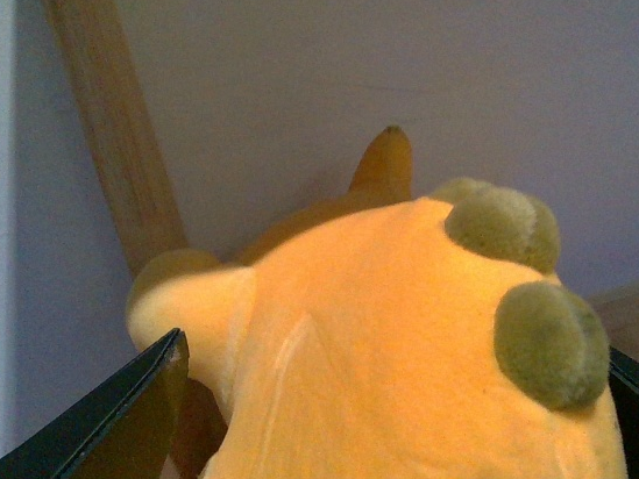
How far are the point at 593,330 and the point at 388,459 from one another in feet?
0.123

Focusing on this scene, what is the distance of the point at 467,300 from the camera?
74mm

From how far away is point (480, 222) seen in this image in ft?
0.269

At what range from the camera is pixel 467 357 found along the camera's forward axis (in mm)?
70

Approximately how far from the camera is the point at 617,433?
0.075 m

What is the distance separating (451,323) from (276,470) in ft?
0.130

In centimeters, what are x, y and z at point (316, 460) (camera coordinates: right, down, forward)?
(-0.1, 3.6, 7.5)

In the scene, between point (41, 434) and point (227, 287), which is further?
point (227, 287)

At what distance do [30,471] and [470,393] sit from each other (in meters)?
0.063

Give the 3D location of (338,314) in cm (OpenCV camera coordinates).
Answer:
(0.4, 1.5, 9.0)

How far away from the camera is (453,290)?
7.6 cm

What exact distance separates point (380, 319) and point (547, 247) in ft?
0.109

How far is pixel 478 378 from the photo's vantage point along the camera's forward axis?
0.068 m

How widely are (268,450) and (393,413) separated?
2.8 centimetres

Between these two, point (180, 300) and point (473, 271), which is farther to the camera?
point (180, 300)

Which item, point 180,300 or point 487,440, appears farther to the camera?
point 180,300

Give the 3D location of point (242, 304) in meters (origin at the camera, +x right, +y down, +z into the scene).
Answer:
(-0.021, 0.018, 0.127)

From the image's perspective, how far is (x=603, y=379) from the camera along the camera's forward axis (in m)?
0.069

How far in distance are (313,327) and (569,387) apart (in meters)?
0.047

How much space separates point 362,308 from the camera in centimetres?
8.6

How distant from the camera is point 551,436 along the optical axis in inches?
2.55
